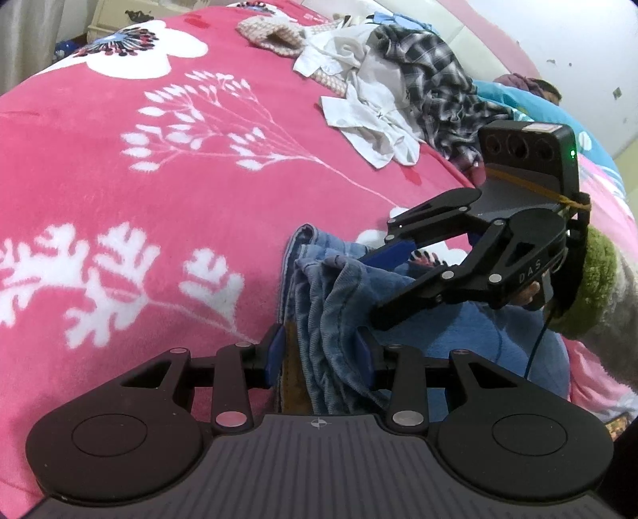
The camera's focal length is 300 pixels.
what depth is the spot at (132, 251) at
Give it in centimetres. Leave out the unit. 14.0
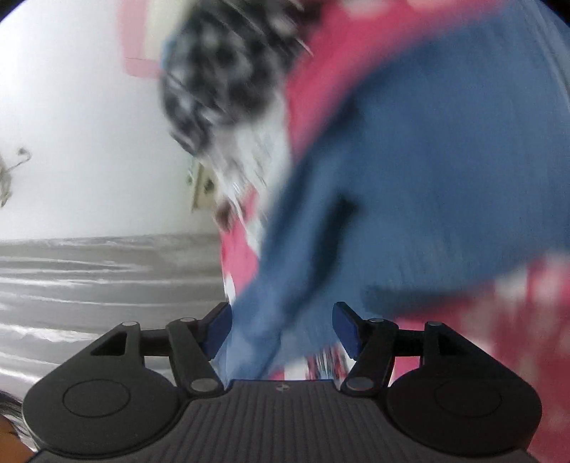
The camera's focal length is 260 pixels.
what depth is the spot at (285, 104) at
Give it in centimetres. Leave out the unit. 35.7
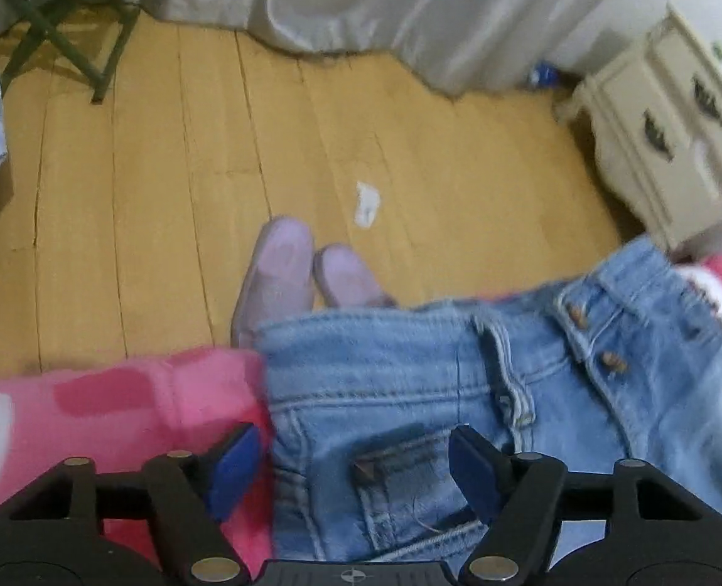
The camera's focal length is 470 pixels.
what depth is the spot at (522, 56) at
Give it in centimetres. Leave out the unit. 106.9
